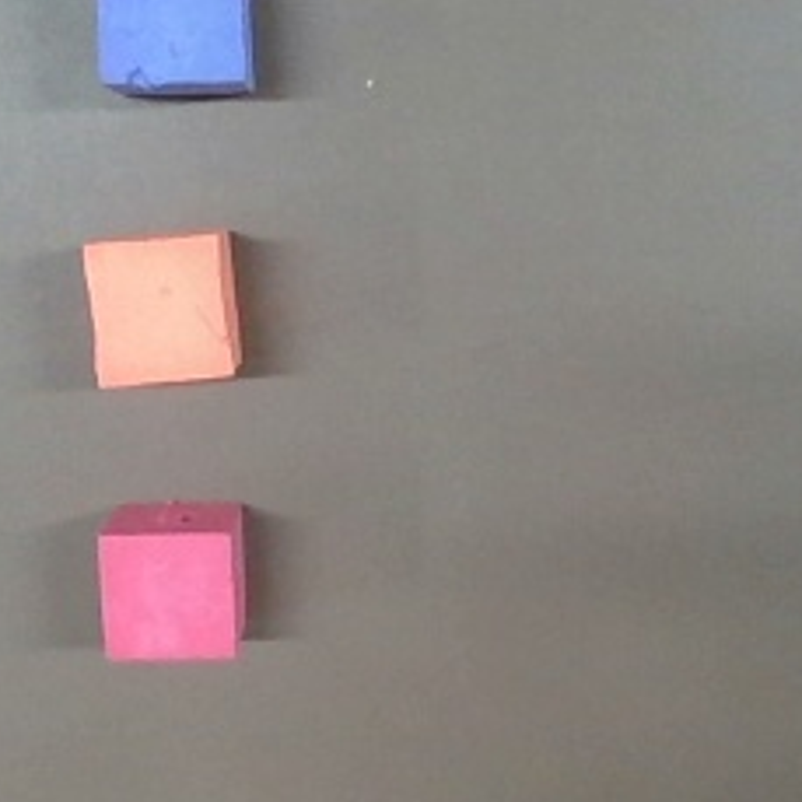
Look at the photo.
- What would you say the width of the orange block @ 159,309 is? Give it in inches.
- Close to 2.5 inches.
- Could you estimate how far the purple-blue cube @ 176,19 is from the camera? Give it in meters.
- Somewhere near 0.563 meters.
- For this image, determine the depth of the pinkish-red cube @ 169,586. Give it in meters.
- 0.608 meters.
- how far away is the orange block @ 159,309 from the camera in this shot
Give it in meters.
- It's roughly 0.582 meters from the lens.
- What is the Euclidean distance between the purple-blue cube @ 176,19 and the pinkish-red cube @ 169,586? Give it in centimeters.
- Around 24.4 centimeters.
